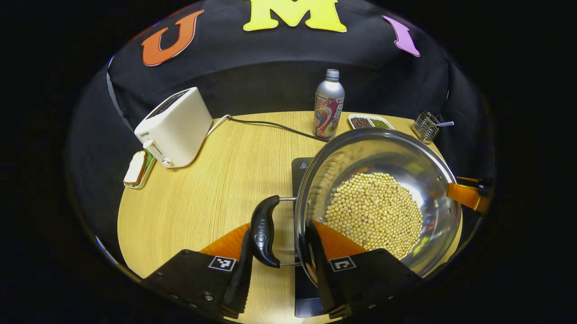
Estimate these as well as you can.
The camera is separated from point column 309, row 135 by thirty-four centimetres.
The camera is separated from the pot at column 342, row 148 by eighteen centimetres.
The camera is separated from point column 370, row 85 by forty-two centimetres.
The camera is separated from point column 351, row 163 by twenty-one centimetres.
The camera is separated from point column 374, row 117 by forty-one centimetres.
The camera is separated from point column 286, row 127 by thirty-seven centimetres.
From the lens, point column 196, row 200 is about twenty-four centimetres away.
